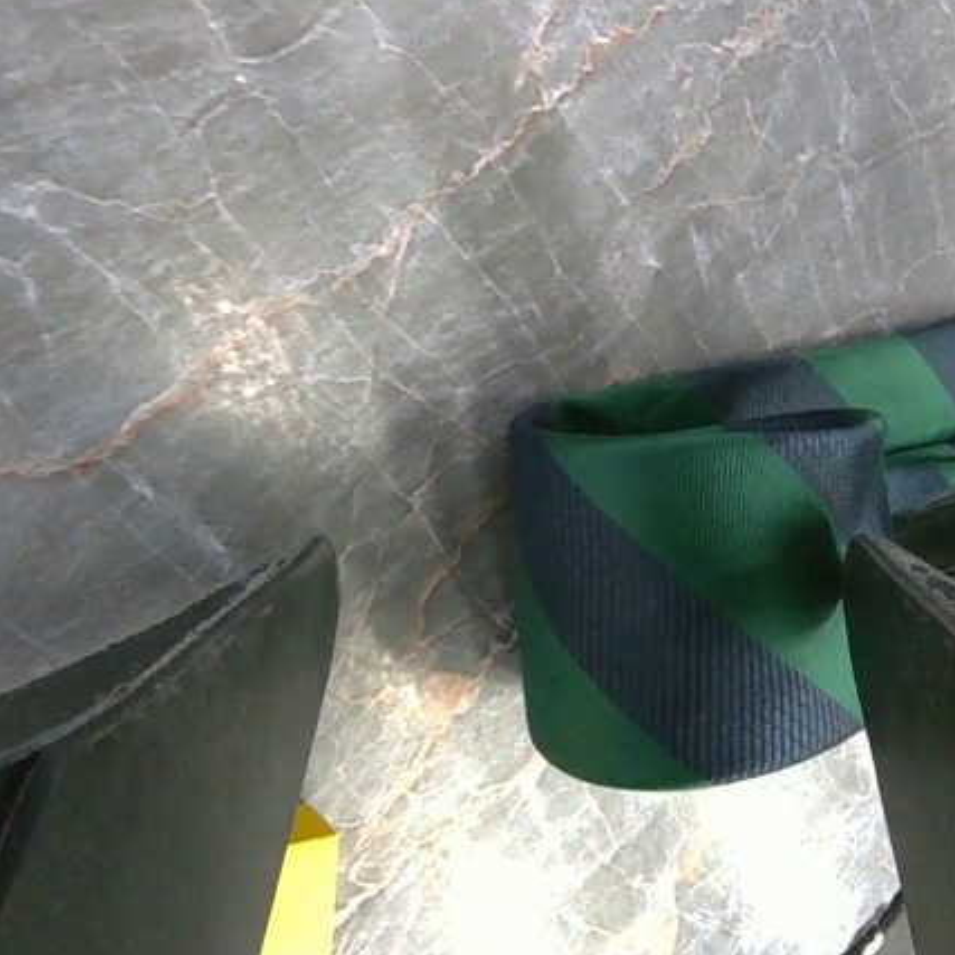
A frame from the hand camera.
- From the camera's view, a person staring at the yellow block at (305, 920) hears 'look at the dark green-and-navy plaid fabric necktie at (701, 481)'. Which way do they turn, right or left?
- Right
- Suppose a tracker confused the two and placed the yellow block at (305, 920) at the dark green-and-navy plaid fabric necktie at (701, 481)'s location. In the image, is its error toward the right or left?
- Right
